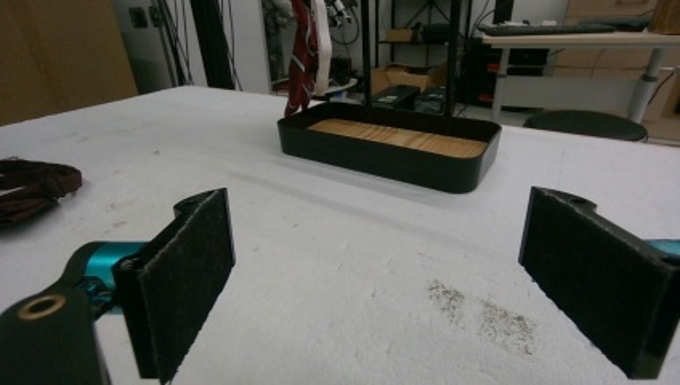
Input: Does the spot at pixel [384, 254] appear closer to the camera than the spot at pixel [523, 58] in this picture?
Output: Yes.
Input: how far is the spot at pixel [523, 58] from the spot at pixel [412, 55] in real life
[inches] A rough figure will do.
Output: Approximately 32 inches.
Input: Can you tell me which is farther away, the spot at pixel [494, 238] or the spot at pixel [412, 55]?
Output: Farther: the spot at pixel [412, 55]
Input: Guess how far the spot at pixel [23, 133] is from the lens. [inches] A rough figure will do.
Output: The depth is 18 inches.
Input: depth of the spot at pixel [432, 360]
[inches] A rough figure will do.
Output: Close to 6 inches.
